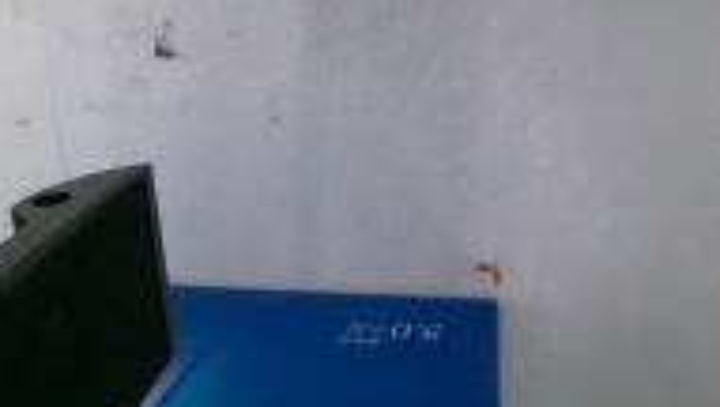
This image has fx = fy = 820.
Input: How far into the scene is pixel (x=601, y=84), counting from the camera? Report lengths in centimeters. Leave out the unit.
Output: 26.7
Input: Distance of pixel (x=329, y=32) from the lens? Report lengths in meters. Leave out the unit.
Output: 0.276
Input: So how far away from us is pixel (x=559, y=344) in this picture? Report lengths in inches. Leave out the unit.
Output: 11.8
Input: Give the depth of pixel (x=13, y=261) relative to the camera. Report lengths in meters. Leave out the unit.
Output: 0.078
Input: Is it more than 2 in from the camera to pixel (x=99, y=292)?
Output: Yes
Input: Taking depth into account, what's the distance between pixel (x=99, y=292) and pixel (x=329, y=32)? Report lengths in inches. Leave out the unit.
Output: 7.9
